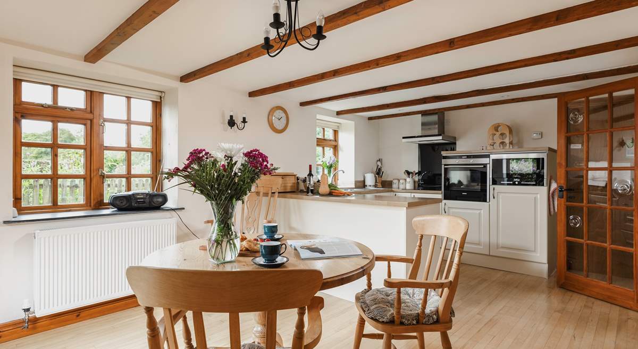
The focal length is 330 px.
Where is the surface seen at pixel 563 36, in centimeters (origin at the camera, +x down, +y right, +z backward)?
(-101, 180, -242)

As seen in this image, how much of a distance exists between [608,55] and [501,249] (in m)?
2.23

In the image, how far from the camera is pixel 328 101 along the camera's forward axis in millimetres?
4391

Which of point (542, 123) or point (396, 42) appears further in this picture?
point (542, 123)

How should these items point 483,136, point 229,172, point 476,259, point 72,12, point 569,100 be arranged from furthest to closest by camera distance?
point 483,136 > point 476,259 > point 569,100 > point 72,12 > point 229,172

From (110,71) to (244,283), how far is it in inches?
117

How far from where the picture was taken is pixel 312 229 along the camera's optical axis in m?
3.38

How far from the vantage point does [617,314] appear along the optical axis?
8.73 feet

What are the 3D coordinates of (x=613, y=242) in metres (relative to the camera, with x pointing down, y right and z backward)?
(0.59, 2.56, -2.87)

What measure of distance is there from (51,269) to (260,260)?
2.09 meters

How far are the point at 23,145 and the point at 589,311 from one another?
15.9 ft

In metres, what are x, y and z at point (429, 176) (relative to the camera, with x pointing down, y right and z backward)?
(0.04, 1.86, -5.53)

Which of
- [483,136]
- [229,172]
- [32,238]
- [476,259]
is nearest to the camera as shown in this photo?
[229,172]

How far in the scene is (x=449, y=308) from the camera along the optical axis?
1.47 metres

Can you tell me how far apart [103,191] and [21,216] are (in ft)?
2.08

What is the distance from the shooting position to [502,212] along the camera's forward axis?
3930 millimetres

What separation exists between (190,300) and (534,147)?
402 cm

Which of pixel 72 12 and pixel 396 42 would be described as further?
pixel 396 42

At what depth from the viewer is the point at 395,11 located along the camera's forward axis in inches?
81.0

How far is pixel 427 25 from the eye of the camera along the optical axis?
2.24 m

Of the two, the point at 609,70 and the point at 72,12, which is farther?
the point at 609,70

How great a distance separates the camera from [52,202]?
2869 mm

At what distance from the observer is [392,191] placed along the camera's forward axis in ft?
17.4
